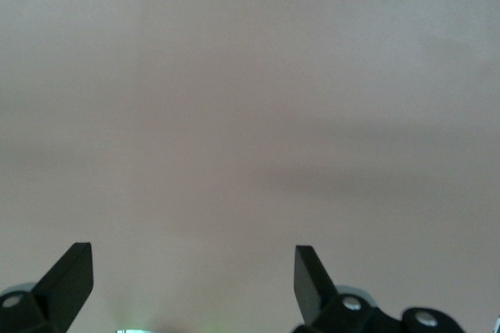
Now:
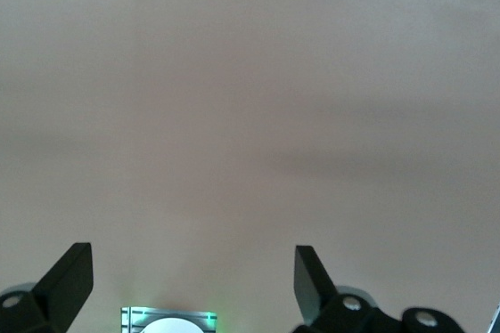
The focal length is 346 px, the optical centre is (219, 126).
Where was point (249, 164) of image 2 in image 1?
[246, 185]
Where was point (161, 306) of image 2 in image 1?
[156, 329]
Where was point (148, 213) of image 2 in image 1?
[146, 233]
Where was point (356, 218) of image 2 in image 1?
[352, 240]
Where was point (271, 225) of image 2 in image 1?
[267, 247]
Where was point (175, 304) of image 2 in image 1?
[170, 327]
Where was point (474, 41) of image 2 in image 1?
[460, 70]
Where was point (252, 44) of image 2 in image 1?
[250, 71]
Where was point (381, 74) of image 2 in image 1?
[373, 100]
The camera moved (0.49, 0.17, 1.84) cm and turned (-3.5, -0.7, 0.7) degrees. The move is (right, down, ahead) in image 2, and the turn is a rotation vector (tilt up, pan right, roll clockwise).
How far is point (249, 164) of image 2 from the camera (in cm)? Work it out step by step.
Match in image 1: (246, 185)
Lens distortion: small
Without the rotation = (246, 185) rotated by (3.5, 0.7, -0.7) degrees = (251, 163)
Shift in x = 251 - 249 = 2 px, too small to triangulate
Estimated depth ≈ 60.0 cm
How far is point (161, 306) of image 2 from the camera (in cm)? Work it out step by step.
Match in image 1: (156, 329)
Lens distortion: small
Without the rotation = (156, 329) rotated by (3.5, 0.7, -0.7) degrees = (165, 302)
Shift in x = 165 - 161 = 4 px, too small to triangulate
Estimated depth ≈ 69.5 cm
